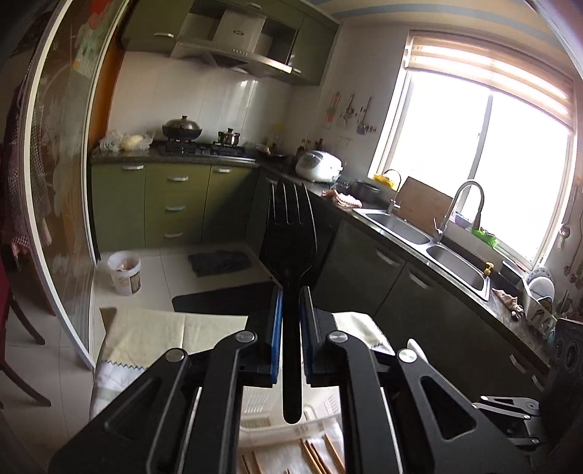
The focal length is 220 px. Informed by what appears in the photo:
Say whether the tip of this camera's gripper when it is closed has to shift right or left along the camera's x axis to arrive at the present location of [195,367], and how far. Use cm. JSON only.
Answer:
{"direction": "left", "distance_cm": 3.3}

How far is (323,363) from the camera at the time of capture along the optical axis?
0.070 meters

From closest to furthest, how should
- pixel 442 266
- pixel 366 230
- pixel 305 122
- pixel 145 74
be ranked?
pixel 442 266, pixel 366 230, pixel 145 74, pixel 305 122

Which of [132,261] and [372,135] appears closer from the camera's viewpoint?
[132,261]

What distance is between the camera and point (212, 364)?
0.203 feet

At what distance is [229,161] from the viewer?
1.519 m

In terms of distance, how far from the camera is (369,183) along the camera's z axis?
156.2 centimetres

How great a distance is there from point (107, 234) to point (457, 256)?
7.441 feet

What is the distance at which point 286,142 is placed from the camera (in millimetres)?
2103

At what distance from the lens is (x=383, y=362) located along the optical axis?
68 millimetres

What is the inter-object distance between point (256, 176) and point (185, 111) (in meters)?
0.905

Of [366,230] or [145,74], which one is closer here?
[366,230]

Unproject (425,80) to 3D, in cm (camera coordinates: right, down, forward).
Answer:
(104.1, -121.0, 115.2)

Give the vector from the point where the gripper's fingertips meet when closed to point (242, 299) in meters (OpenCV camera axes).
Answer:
(-0.323, 0.373, 1.336)

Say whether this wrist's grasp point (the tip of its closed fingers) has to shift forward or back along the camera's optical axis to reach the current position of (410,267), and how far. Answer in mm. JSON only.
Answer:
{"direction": "forward", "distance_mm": 702}

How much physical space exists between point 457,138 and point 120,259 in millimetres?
2410

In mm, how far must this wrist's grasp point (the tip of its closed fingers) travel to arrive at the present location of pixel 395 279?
900

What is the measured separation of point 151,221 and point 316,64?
76.41 inches

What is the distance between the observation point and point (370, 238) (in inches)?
38.95

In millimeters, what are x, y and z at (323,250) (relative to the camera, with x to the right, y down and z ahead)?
(184, 61, 1229)

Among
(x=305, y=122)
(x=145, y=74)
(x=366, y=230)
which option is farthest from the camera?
(x=305, y=122)

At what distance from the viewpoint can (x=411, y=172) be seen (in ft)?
4.638

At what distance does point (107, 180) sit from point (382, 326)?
5.936 ft

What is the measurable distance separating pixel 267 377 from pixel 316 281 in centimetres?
126.5

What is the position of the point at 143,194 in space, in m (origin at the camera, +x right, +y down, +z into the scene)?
(-0.998, -0.306, 1.270)

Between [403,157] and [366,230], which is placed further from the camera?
[403,157]

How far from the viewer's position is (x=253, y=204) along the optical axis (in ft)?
5.923
